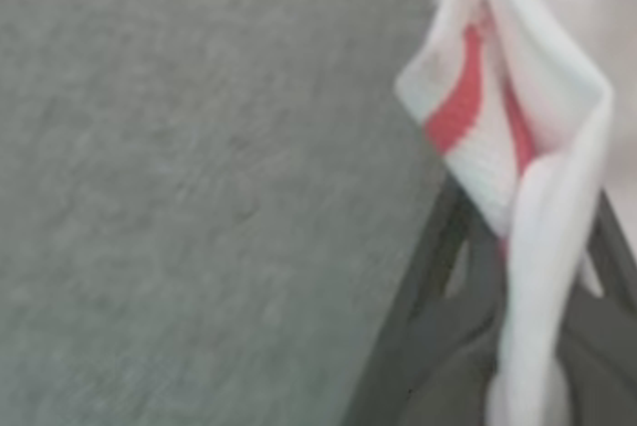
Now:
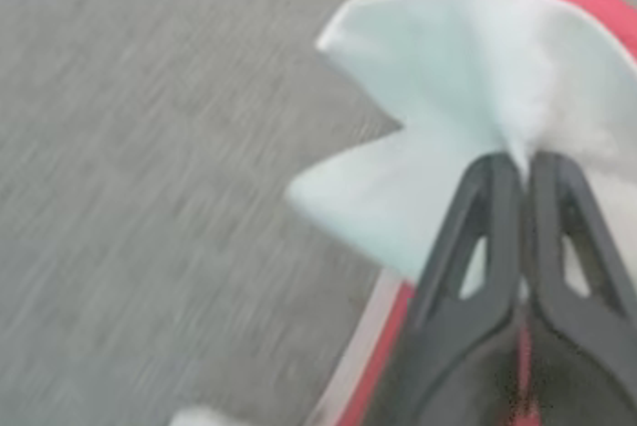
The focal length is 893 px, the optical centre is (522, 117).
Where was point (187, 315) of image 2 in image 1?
out of view
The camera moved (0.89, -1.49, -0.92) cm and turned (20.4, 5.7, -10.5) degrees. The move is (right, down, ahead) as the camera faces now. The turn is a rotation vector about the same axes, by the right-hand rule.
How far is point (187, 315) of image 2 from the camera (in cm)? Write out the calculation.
In image 1: out of view, so can't triangulate
Depth ~ 14.7 cm
